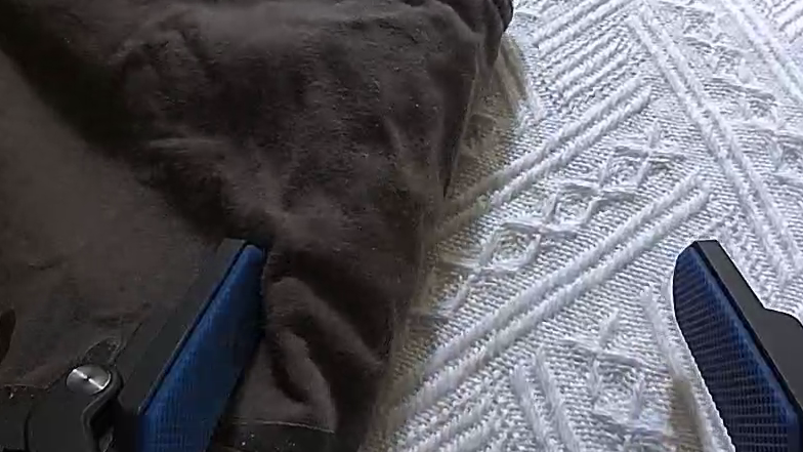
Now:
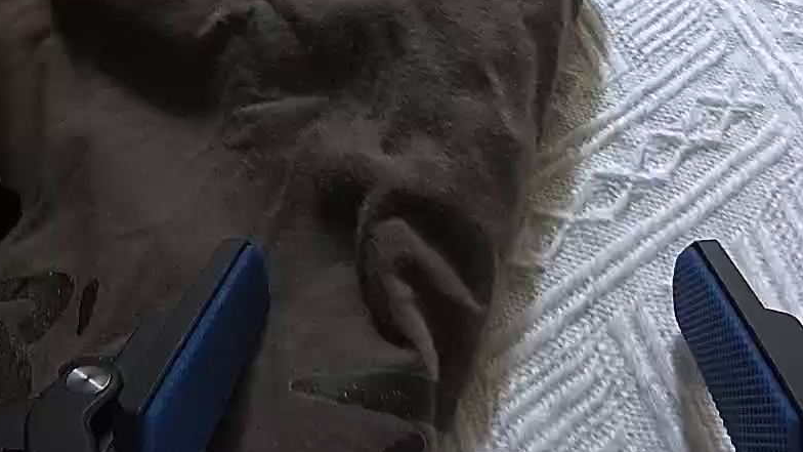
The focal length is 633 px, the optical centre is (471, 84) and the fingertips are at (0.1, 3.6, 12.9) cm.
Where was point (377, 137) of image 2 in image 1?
[277, 191]
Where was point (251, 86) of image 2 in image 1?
[159, 120]
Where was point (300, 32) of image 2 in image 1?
[209, 70]
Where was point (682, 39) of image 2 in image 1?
[606, 83]
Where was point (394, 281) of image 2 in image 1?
[290, 337]
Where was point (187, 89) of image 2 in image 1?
[102, 118]
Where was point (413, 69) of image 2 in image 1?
[313, 124]
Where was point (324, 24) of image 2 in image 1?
[231, 65]
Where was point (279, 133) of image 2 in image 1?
[187, 173]
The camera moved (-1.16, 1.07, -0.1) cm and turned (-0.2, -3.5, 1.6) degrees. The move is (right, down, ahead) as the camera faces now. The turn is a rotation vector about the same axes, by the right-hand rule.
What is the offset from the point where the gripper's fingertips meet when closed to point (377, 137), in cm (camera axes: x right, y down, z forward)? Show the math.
In image 1: (277, 191)
Lens distortion: too large to triangulate
Estimated depth ≈ 12.3 cm
Right of the camera = (x - centre x) × depth / focal length = (377 - 471) × 12.3 / 633 = -1.8 cm
Down from the camera = (y - centre y) × depth / focal length = (137 - 84) × 12.3 / 633 = 1.0 cm
From the fingertips = (right, down, depth) - fingertips = (-1.8, 1.0, 12.3) - (0.1, 3.6, 12.9) = (-1.9, -2.6, -0.6) cm
Between the fingers? no
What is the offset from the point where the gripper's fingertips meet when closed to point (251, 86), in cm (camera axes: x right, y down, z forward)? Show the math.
In image 1: (159, 120)
Lens distortion: too large to triangulate
Estimated depth ≈ 13.9 cm
Right of the camera ≈ -5.1 cm
Down from the camera ≈ 0.0 cm
From the fingertips = (right, down, depth) - fingertips = (-5.1, 0.0, 13.9) - (0.1, 3.6, 12.9) = (-5.2, -3.6, 1.0) cm
Between the fingers? no
